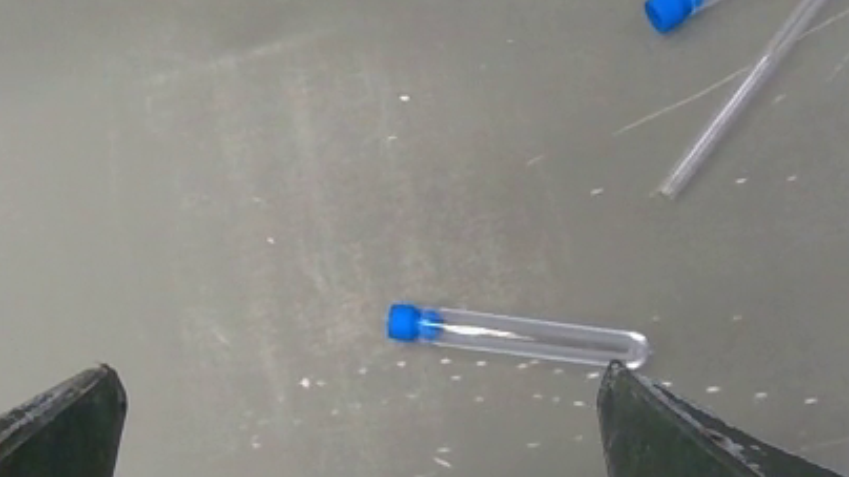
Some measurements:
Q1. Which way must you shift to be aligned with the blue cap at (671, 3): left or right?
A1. Right

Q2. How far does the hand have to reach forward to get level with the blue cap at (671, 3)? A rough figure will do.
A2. About 17 cm

